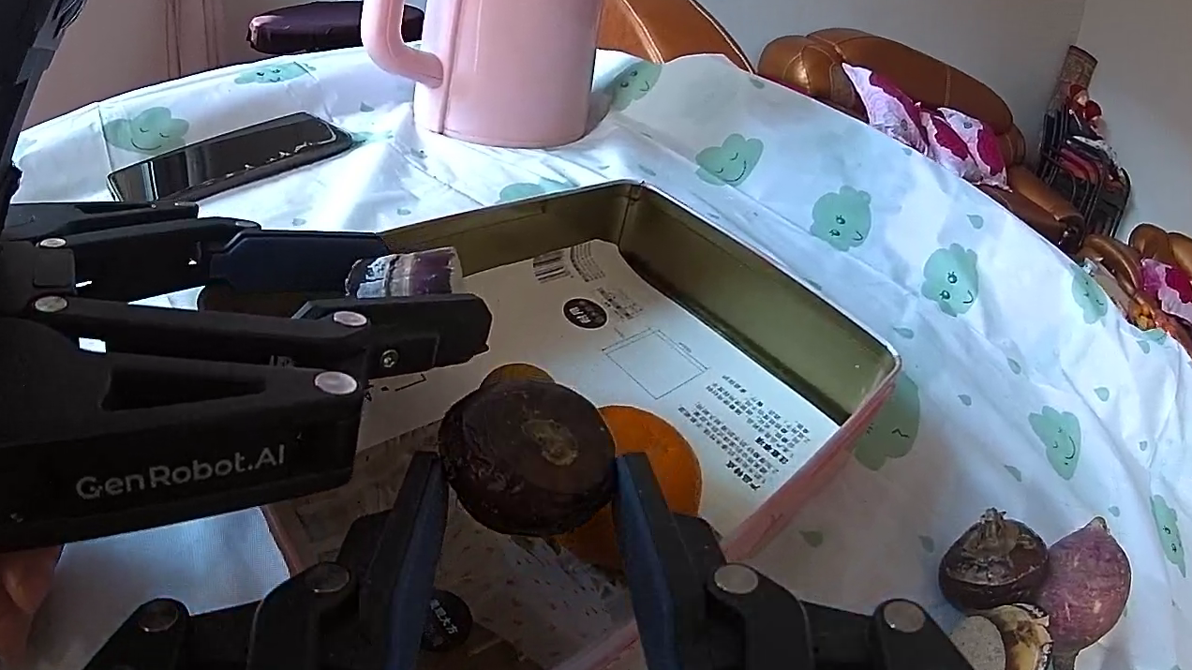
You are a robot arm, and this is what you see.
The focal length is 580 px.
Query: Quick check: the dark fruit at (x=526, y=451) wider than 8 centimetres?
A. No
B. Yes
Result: A
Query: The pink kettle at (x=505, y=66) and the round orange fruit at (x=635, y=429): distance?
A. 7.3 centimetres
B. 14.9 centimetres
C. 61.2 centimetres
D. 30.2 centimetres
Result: D
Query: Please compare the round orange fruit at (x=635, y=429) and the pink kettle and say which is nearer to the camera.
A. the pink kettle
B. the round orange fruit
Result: B
